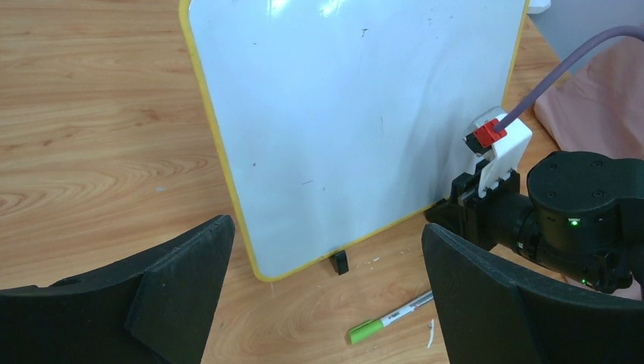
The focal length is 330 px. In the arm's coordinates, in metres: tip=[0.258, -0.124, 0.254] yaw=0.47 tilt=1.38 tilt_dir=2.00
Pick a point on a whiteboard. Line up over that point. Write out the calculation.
Whiteboard: at (349, 85)
Spot straight below the gripper: (276, 304)
Offset right in the picture ≈ 0.030 m
Offset up in the picture ≈ 0.152 m
Picture right, in the arm's axes = (cos(yaw), sin(yaw)) = (cos(0.47), sin(0.47)) = (0.892, 0.453)
Picture up, in the arm's axes = (-sin(yaw), cos(yaw)) = (-0.453, 0.892)
Move = offset right × picture right + offset up × picture up = 0.030 × (0.892, 0.453) + 0.152 × (-0.453, 0.892) = (-0.042, 0.149) m
New position = tip + move = (0.258, -0.124) + (-0.042, 0.149) = (0.216, 0.025) m
Distance to move = √((-0.042)² + 0.149²) = 0.155 m
Lined up before the move (within 0.02 m)? 0.155 ≥ 0.02, so no
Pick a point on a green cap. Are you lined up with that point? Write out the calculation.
Green cap: at (372, 326)
Spot straight below the gripper: (276, 304)
Offset right in the picture ≈ 0.107 m
Offset up in the picture ≈ -0.019 m
Picture right, in the arm's axes = (cos(yaw), sin(yaw)) = (cos(0.47), sin(0.47)) = (0.892, 0.453)
Picture up, in the arm's axes = (-sin(yaw), cos(yaw)) = (-0.453, 0.892)
Move = offset right × picture right + offset up × picture up = 0.107 × (0.892, 0.453) + (-0.019) × (-0.453, 0.892) = (0.104, 0.032) m
New position = tip + move = (0.258, -0.124) + (0.104, 0.032) = (0.362, -0.092) m
Distance to move = √(0.104² + 0.032²) = 0.109 m
Lined up (within 0.02 m)? 0.109 ≥ 0.02, so no
